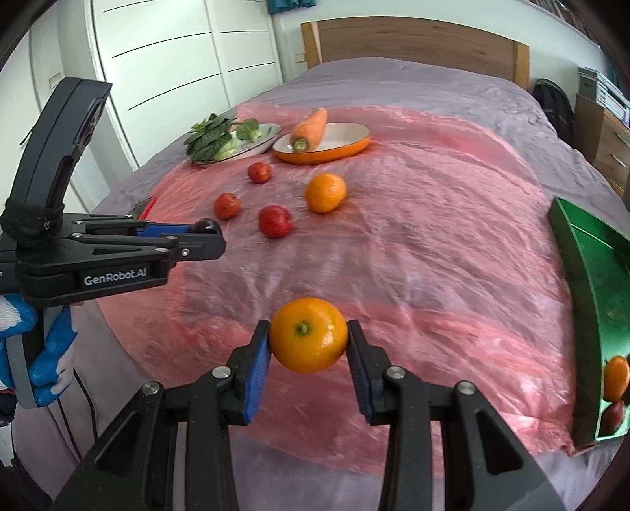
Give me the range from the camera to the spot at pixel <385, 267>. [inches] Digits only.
7.0

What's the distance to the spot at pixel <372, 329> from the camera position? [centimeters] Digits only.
14.6

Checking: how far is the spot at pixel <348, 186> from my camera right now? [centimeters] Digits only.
26.3

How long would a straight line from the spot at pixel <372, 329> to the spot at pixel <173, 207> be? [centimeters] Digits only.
31.2

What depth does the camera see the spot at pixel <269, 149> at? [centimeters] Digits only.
41.7

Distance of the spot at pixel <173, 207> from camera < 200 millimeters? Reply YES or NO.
NO

